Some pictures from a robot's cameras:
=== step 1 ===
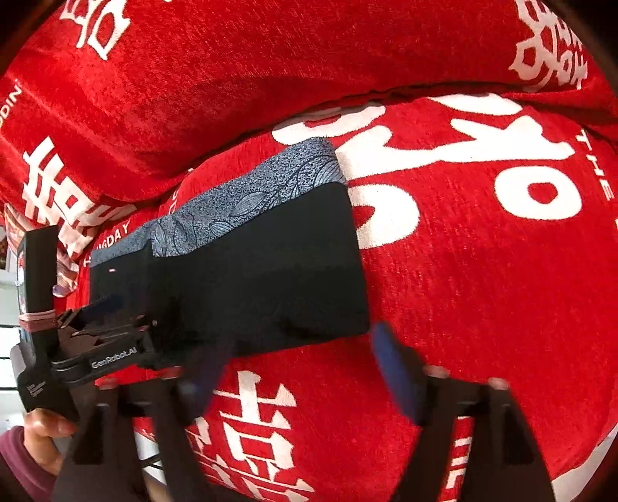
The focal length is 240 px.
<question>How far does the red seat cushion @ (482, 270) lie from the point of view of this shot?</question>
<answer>Estimated at 0.146 m.</answer>
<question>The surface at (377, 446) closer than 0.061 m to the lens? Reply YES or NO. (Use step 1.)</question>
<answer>NO.</answer>
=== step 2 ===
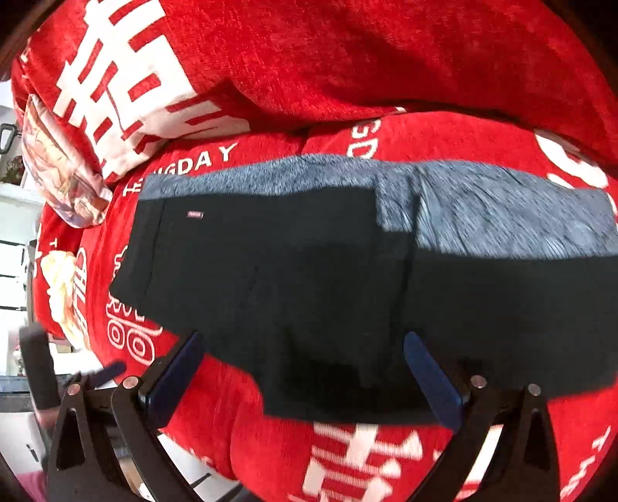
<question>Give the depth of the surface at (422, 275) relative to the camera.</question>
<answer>About 0.125 m.</answer>
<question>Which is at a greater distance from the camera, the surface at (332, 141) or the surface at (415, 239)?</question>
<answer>That would be the surface at (332, 141).</answer>
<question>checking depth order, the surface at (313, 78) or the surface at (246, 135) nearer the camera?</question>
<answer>the surface at (313, 78)</answer>
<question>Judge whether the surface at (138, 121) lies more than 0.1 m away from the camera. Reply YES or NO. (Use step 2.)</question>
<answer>YES.</answer>
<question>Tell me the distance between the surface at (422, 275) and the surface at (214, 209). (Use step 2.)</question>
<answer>They're about 0.197 m apart.</answer>
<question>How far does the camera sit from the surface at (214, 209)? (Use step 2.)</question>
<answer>0.225 m or so.</answer>
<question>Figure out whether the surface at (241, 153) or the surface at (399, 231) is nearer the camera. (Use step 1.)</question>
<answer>The surface at (399, 231).</answer>
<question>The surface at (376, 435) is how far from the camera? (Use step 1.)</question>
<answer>Maybe 0.152 m.</answer>
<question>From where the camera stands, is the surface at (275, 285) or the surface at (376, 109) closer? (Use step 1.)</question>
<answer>I'd say the surface at (275, 285).</answer>
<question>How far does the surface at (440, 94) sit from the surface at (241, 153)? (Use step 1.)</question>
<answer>About 0.257 m.</answer>
